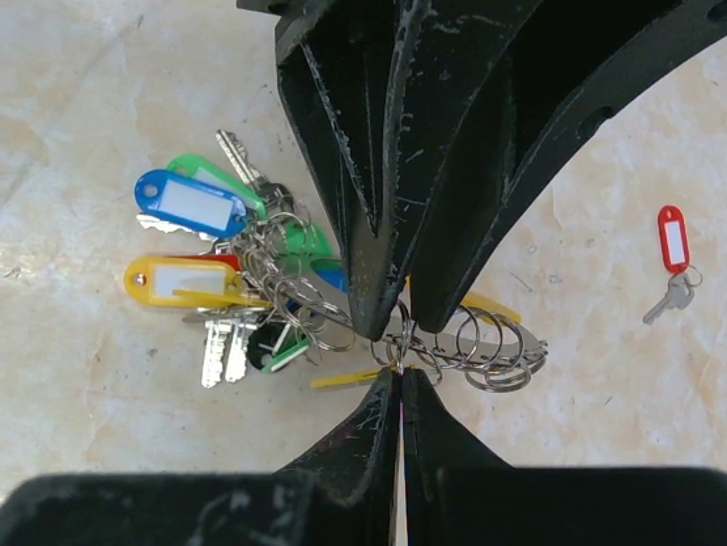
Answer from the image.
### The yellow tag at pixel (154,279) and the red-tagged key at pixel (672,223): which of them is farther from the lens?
the red-tagged key

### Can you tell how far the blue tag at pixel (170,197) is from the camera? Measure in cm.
22.9 centimetres

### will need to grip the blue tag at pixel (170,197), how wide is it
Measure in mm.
21 millimetres

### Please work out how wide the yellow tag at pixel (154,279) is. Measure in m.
0.022 metres

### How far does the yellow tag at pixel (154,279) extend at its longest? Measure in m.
0.050 metres

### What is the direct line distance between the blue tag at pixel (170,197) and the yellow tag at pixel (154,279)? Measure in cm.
3.8 centimetres

